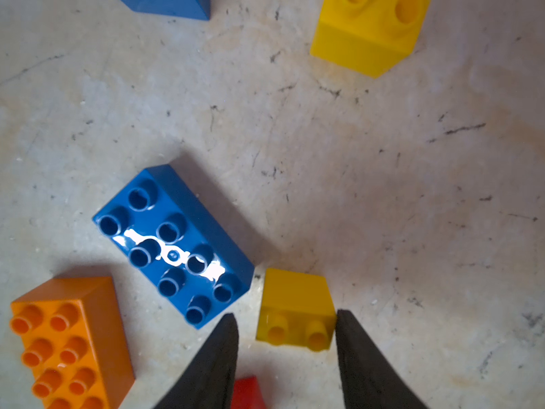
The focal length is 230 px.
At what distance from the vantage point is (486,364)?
5.09 inches

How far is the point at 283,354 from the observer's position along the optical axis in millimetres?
132

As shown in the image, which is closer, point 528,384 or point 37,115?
point 37,115

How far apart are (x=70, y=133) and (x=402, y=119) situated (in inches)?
6.03

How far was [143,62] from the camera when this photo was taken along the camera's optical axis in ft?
0.34

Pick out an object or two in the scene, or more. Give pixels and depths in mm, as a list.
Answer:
- small yellow brick (294,304): 91 mm

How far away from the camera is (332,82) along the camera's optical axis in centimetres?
10.0

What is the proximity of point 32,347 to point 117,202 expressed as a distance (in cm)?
7.8

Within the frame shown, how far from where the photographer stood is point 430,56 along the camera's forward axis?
9.6cm

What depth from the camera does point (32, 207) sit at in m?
0.12

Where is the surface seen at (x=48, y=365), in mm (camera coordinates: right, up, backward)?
(-106, -71, -116)

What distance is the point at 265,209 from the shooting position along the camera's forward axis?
11.4 cm

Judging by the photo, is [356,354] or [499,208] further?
[499,208]

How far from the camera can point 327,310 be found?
0.09 metres

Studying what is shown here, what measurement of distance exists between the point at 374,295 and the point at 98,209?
0.15 metres

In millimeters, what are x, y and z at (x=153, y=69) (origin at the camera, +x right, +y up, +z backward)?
(-52, 55, -102)

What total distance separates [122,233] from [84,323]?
0.05m

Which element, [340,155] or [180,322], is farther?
[180,322]
